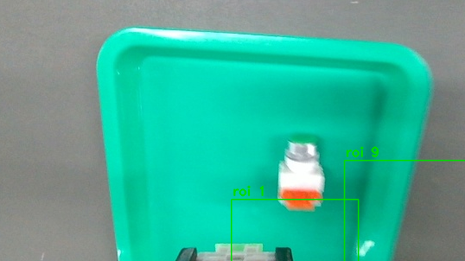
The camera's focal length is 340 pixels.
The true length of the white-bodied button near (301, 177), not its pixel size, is 0.06 metres.
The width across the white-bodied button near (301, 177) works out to 0.04 metres.
